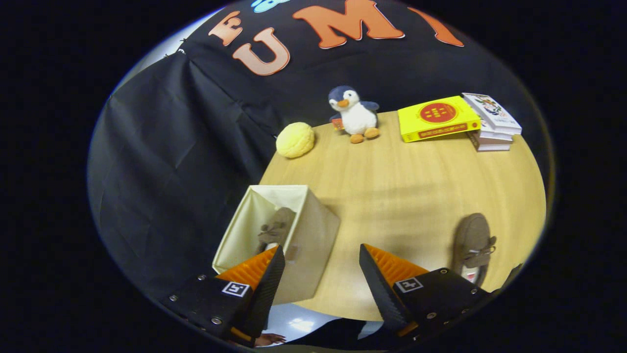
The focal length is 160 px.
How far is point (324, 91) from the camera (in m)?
0.650
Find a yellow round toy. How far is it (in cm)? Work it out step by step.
Position in the image: (295, 138)
Endpoints: (275, 143), (314, 136)
Size in the image = sqrt((314 - 275)**2 + (143 - 136)**2) = 40 px
Actual size ~ 15.4 cm
Distance from the camera = focal length * actual size / size in the image = 160 * 15.4 / 40 = 61.6 cm
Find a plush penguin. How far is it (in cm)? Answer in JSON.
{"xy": [358, 114], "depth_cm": 46.9}
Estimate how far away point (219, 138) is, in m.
0.849
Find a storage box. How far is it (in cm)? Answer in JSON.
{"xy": [307, 245], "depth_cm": 26.4}
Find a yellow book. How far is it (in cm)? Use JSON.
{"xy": [441, 116], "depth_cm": 33.1}
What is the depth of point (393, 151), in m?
0.440
